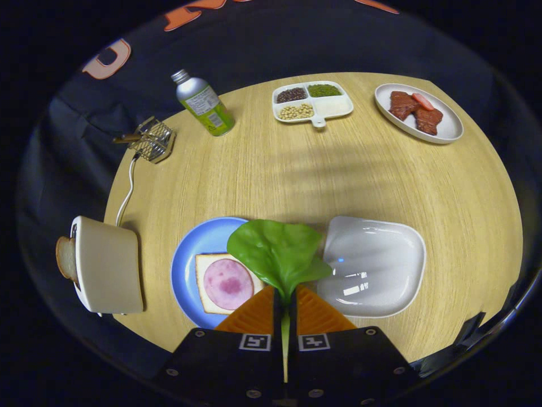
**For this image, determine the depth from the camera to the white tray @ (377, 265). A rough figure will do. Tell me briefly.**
Approximately 8 inches.

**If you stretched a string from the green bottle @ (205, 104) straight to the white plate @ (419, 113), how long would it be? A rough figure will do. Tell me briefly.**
Roughly 16 inches in a straight line.

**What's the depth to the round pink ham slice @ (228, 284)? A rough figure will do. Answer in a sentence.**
That's 9 inches.

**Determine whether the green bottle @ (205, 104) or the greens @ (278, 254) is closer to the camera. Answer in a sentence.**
The greens are the nearer one.

